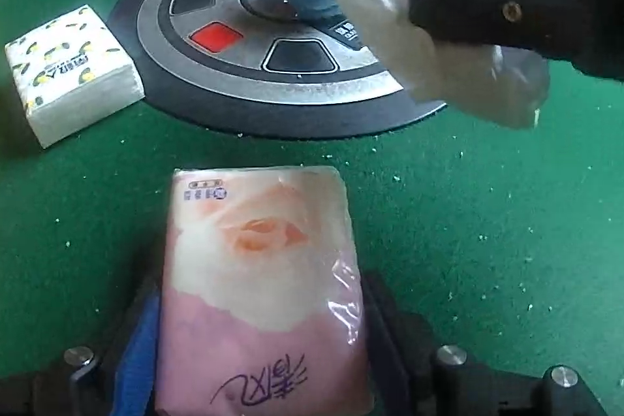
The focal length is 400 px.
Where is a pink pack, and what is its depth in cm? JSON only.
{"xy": [263, 347], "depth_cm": 9.2}
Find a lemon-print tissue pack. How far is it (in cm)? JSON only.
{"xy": [74, 75], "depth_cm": 16.0}
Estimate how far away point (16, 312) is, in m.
0.118
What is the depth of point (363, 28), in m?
0.128
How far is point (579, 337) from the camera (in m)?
0.107
